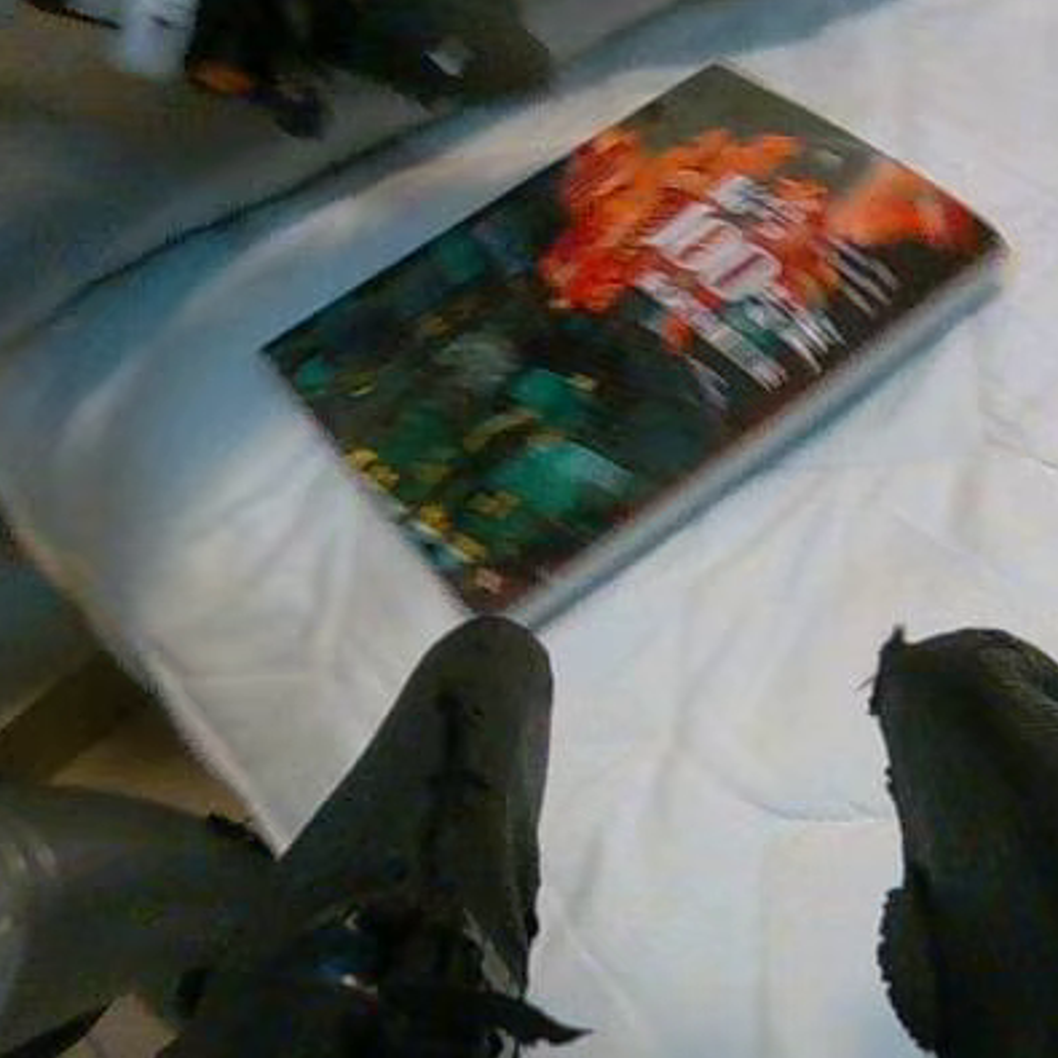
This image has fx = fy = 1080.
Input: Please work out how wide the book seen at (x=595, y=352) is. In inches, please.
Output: 7.9 in
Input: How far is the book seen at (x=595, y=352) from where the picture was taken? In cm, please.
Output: 33.8 cm
